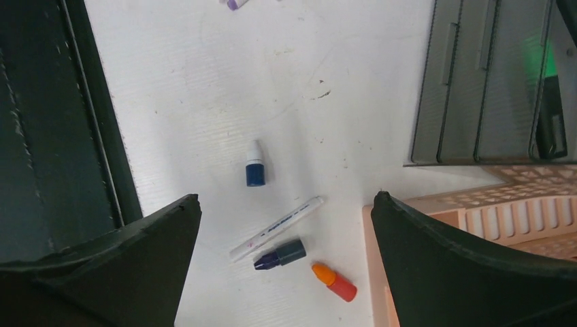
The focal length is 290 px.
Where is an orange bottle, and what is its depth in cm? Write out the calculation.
Position in the image: (339, 285)
Edge pixels: (313, 266), (355, 296)
Size in pixels = sqrt((355 - 313)^2 + (296 - 266)^2) = 52 px
Physical size: about 6.0 cm
Distance from the camera = focal length * physical size / size in pixels = 290 * 6.0 / 52 = 33.5 cm
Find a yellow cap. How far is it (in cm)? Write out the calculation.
Position in the image: (325, 274)
Edge pixels: (313, 265), (334, 281)
Size in pixels = sqrt((334 - 313)^2 + (281 - 265)^2) = 26 px
Physical size: about 3.0 cm
Distance from the camera = focal length * physical size / size in pixels = 290 * 3.0 / 26 = 33.5 cm
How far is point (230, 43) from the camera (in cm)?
33.4
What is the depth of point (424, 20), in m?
0.378
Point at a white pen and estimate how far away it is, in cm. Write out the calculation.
Position in the image: (249, 246)
Edge pixels: (231, 258), (322, 198)
Size in pixels = sqrt((322 - 231)^2 + (258 - 198)^2) = 109 px
Physical size: about 12.3 cm
Distance from the camera = focal length * physical size / size in pixels = 290 * 12.3 / 109 = 32.7 cm
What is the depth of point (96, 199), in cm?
30.8
